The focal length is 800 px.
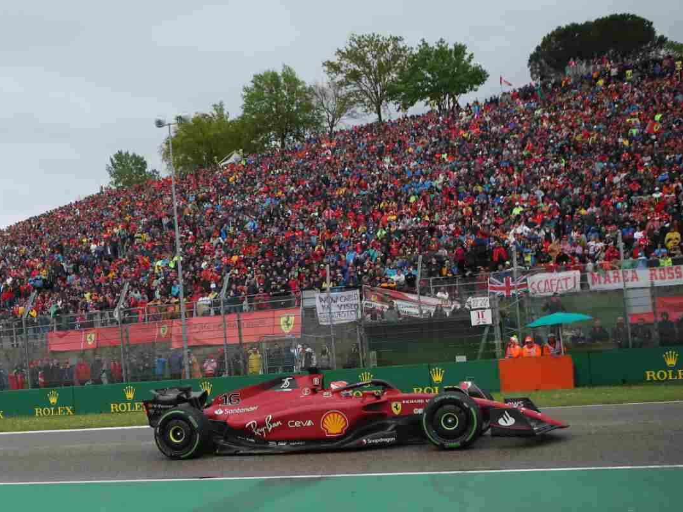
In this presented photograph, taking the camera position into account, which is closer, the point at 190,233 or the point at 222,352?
the point at 222,352

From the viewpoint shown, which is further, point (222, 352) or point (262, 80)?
point (262, 80)

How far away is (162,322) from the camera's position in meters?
22.9

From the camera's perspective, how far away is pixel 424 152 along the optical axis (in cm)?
3655

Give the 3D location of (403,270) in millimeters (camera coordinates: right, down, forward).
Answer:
(2134, 495, 27624)

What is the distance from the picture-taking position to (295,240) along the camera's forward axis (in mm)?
32915

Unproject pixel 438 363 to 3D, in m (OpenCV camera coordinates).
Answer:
(2.39, 2.65, 19.91)

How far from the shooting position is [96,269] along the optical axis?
39.2 m

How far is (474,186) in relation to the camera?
1242 inches

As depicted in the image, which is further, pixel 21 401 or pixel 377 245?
pixel 377 245

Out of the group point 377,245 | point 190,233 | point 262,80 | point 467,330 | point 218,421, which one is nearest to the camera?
point 218,421

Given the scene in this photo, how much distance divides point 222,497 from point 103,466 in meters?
3.52

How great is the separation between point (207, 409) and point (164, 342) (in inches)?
436

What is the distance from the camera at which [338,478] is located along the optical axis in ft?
31.2

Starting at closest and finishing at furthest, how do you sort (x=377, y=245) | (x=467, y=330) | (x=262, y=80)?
1. (x=467, y=330)
2. (x=377, y=245)
3. (x=262, y=80)

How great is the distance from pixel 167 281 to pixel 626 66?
22.8 metres

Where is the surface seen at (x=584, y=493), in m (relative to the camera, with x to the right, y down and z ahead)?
(2.35, 2.30, 7.81)

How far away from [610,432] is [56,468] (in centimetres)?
808

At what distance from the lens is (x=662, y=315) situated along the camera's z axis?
1898 cm

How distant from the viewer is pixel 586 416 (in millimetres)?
13234

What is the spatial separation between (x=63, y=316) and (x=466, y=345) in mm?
11950

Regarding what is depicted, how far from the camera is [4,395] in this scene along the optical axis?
882 inches

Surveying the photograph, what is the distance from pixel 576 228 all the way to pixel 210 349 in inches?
494
